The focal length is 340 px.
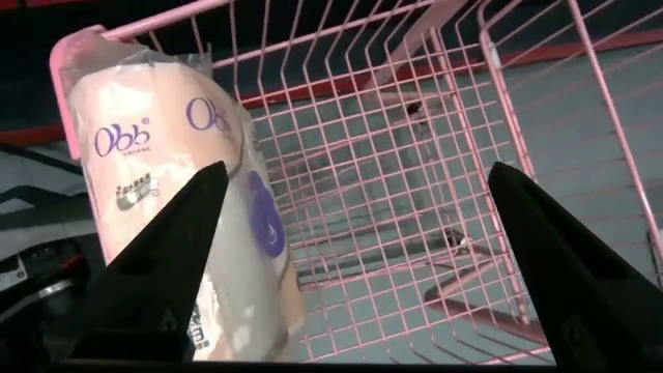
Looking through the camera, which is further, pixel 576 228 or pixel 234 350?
pixel 234 350

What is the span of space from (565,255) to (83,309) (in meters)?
0.105

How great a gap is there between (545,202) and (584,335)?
36 millimetres

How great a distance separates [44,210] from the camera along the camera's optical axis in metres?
0.676

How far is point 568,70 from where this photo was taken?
38.80 inches

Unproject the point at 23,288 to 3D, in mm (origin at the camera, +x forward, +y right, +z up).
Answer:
(681, -601, -204)

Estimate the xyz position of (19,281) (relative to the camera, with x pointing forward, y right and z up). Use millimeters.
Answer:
(685, -612, -190)

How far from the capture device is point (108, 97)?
17.6 centimetres

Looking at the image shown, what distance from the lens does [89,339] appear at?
0.202 feet

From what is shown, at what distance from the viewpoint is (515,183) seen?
0.105 m

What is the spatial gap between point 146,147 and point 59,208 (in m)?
0.665

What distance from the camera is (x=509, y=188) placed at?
10.7 centimetres

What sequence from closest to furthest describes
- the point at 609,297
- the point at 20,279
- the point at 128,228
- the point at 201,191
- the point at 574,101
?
the point at 609,297, the point at 201,191, the point at 128,228, the point at 20,279, the point at 574,101

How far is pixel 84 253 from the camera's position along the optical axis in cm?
68.9

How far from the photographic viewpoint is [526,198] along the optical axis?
0.098 meters

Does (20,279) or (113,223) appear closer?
(113,223)

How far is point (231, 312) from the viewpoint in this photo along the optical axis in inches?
6.96

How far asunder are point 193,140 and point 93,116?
0.166 ft

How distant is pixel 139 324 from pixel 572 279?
0.095m

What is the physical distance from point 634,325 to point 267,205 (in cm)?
21.1

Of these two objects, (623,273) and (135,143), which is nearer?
(623,273)

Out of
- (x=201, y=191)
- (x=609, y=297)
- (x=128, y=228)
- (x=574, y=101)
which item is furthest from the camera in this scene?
(x=574, y=101)

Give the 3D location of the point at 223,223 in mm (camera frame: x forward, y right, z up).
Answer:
(186, -56, -20)
